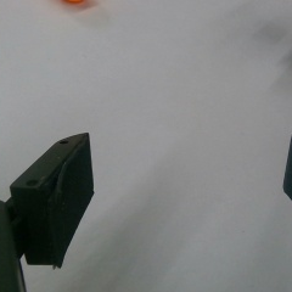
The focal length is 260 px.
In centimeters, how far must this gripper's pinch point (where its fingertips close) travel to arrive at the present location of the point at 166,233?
5.8

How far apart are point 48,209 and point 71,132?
4.68 inches

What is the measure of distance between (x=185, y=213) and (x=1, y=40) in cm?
20.5

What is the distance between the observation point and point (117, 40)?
250mm

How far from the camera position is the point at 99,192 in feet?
0.523

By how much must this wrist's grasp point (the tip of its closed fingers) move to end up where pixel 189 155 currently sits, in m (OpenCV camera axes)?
(0.014, 0.000, 0.073)

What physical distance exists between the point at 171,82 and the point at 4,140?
13.6 cm

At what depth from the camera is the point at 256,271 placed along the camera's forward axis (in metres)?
0.143

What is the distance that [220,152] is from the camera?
0.622ft

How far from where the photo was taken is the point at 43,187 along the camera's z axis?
2.68 inches

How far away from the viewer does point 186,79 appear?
23.2 centimetres

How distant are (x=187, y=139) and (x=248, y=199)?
5.9 cm

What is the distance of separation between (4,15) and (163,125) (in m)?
0.184

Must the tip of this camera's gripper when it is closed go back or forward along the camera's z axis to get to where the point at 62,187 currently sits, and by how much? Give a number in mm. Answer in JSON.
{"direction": "back", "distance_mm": 35}

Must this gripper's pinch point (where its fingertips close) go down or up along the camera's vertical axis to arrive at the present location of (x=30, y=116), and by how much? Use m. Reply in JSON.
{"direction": "up", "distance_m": 0.027}

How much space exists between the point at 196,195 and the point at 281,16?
300mm

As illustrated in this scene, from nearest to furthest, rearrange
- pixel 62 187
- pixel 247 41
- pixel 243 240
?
1. pixel 62 187
2. pixel 243 240
3. pixel 247 41

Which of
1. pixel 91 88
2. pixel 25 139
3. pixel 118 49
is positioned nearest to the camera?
pixel 25 139

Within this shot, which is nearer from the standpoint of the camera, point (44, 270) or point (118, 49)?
point (44, 270)

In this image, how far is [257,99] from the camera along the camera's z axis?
231 millimetres

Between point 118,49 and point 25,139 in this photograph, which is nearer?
point 25,139

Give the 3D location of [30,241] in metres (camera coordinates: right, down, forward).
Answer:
(-0.030, 0.025, 0.072)

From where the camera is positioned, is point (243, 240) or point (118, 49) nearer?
point (243, 240)

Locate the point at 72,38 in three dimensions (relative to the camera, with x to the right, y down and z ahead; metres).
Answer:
(-0.066, -0.098, 0.242)

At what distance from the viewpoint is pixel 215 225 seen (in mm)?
156

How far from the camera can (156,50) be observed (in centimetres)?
25.1

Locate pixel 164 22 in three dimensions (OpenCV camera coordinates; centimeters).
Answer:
(2.1, -13.3, 28.2)
